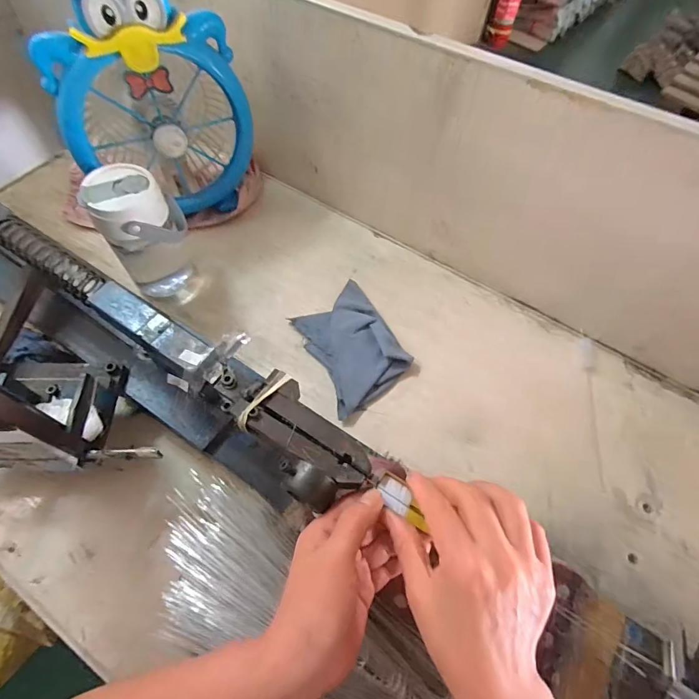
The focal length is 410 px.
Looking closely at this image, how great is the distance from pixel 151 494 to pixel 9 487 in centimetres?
15.5

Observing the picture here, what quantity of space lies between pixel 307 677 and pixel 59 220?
2.244 ft

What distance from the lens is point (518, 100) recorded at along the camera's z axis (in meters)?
0.416

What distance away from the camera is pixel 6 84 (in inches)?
32.96

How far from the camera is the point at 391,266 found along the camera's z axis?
624 mm

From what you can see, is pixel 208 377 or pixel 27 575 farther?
pixel 27 575

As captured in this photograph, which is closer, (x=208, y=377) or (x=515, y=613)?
(x=515, y=613)

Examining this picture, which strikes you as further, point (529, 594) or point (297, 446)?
point (297, 446)

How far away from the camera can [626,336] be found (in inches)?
21.84

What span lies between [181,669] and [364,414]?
29.9 cm

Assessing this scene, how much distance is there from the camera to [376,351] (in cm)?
52.9

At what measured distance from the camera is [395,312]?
582 mm

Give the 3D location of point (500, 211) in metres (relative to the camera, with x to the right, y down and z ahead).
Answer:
(0.190, -0.175, 0.522)

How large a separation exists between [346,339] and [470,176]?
0.843ft

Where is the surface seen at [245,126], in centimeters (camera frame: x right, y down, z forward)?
(-14.5, -31.1, 57.7)

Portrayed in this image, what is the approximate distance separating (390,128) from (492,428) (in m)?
0.403

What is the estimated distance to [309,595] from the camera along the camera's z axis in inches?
9.92

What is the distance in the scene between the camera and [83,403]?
37.6cm

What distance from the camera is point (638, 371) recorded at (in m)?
0.560

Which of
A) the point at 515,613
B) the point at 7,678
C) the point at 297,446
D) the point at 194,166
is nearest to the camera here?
the point at 515,613

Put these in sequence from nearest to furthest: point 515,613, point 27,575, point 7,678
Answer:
1. point 515,613
2. point 27,575
3. point 7,678

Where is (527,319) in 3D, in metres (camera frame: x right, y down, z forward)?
(0.250, -0.042, 0.583)

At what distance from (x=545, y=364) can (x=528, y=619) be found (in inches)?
14.48
